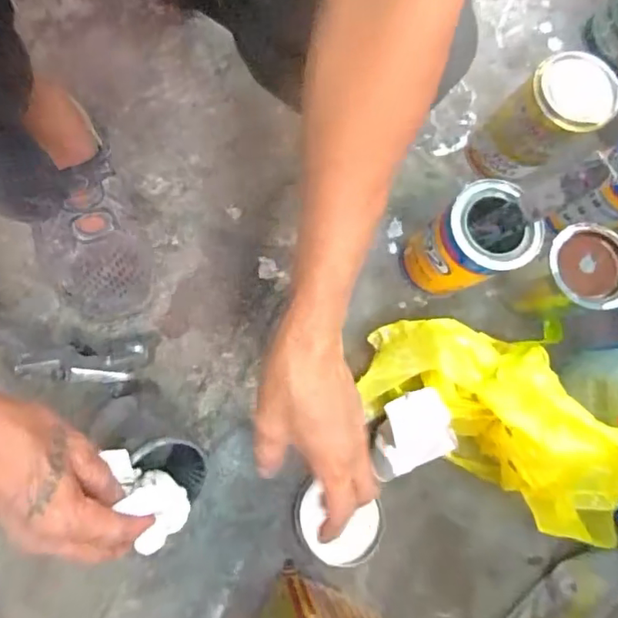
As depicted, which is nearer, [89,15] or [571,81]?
[571,81]

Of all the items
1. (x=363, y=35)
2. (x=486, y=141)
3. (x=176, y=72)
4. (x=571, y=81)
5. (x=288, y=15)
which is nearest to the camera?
(x=363, y=35)

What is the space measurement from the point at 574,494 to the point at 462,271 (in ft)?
0.613

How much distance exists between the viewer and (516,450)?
0.466 metres

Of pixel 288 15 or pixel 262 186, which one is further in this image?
pixel 262 186

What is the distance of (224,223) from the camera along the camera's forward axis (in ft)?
1.949

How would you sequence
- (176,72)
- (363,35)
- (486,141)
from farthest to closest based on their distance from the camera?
(176,72) > (486,141) > (363,35)

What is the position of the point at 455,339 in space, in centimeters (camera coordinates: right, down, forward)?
(12.3, 2.3, 48.4)

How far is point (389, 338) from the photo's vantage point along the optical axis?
51.3 centimetres

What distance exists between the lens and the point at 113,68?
59.3cm

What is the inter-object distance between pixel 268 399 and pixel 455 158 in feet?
1.134

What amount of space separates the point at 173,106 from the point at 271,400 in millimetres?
400

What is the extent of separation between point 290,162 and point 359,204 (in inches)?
10.49

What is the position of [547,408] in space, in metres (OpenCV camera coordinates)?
(0.175, 0.070, 0.434)

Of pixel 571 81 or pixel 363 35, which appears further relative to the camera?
pixel 571 81

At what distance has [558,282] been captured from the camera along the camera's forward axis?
47.5cm

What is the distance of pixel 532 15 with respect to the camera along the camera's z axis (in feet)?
2.047

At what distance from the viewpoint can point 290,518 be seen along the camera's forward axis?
0.502 meters

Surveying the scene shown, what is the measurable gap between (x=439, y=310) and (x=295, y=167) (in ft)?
0.718

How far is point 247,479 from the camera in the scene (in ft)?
1.659

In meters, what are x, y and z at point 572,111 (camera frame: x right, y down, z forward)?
(0.216, -0.167, 0.456)

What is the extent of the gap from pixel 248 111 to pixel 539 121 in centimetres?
30.8

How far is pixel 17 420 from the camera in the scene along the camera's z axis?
1.088ft
